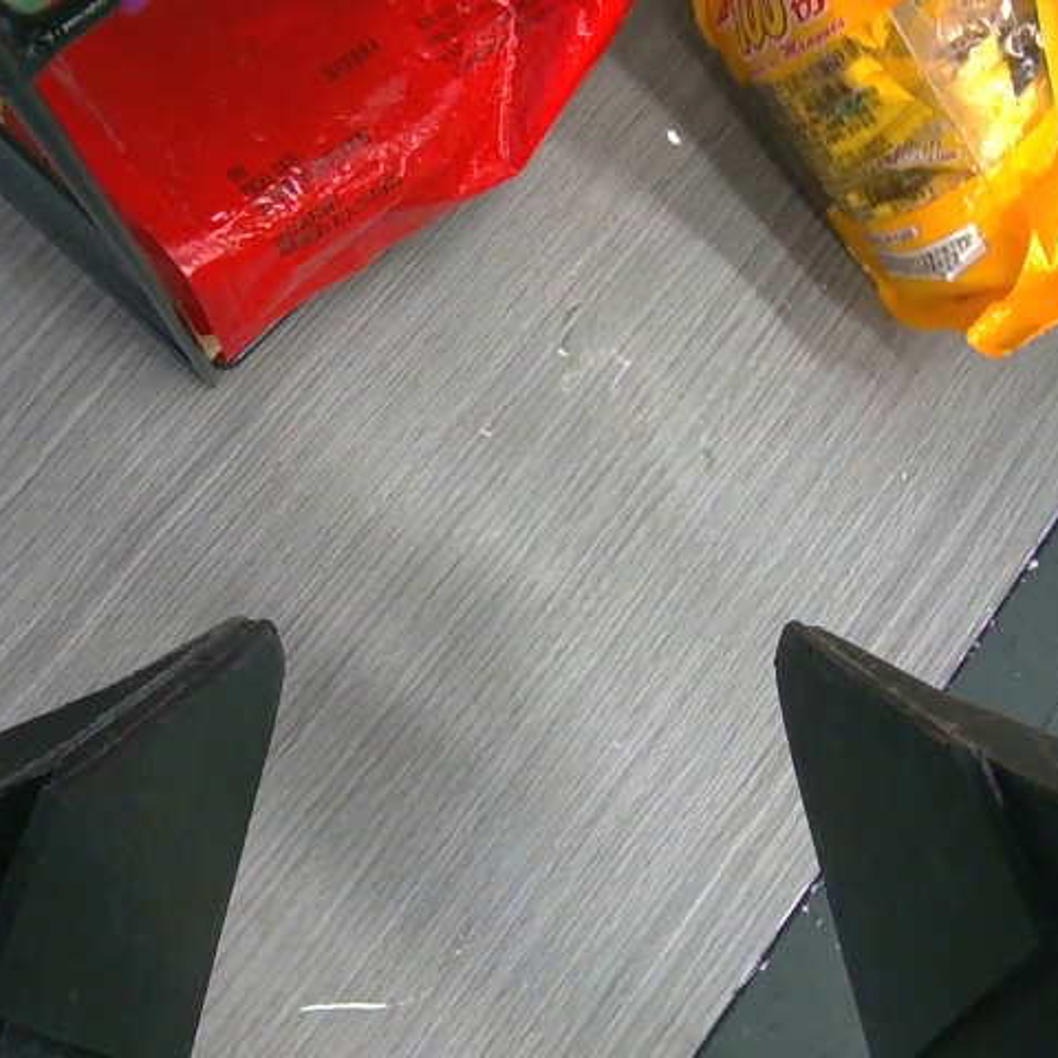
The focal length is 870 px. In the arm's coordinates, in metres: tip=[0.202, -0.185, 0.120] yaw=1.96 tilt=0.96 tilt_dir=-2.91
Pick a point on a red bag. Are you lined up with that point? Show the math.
Red bag: at (267, 142)
Where the gripper would land if it went straight down: (449, 620)
Error right in the picture ≈ -0.047 m
Error up in the picture ≈ 0.101 m
Picture right, in the arm's axes = (cos(yaw), sin(yaw)) = (cos(1.96), sin(1.96)) = (-0.379, 0.925)
Picture up, in the arm's axes = (-sin(yaw), cos(yaw)) = (-0.925, -0.379)
Move = error right · picture right + error up · picture up = -0.047 · (-0.379, 0.925) + 0.101 · (-0.925, -0.379) = (-0.076, -0.082) m
Goal = tip + move = (0.202, -0.185) + (-0.076, -0.082) = (0.126, -0.267) m
Length of the move = √((-0.076)² + (-0.082)²) = 0.112 m
Lined up (within 0.02 m)? 0.112 ≥ 0.02, so no
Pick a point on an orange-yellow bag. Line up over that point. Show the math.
Orange-yellow bag: at (997, 148)
Where the gripper would land if it went straight down: (449, 620)
Error right in the picture ≈ 0.135 m
Error up in the picture ≈ 0.124 m
Picture right, in the arm's axes = (cos(yaw), sin(yaw)) = (cos(1.96), sin(1.96)) = (-0.379, 0.925)
Picture up, in the arm's axes = (-sin(yaw), cos(yaw)) = (-0.925, -0.379)
Move = error right · picture right + error up · picture up = 0.135 · (-0.379, 0.925) + 0.124 · (-0.925, -0.379) = (-0.166, 0.078) m
Goal = tip + move = (0.202, -0.185) + (-0.166, 0.078) = (0.036, -0.107) m
Length of the move = √((-0.166)² + 0.078²) = 0.183 m
Lined up before moving (within 0.02 m)? 0.183 ≥ 0.02, so no
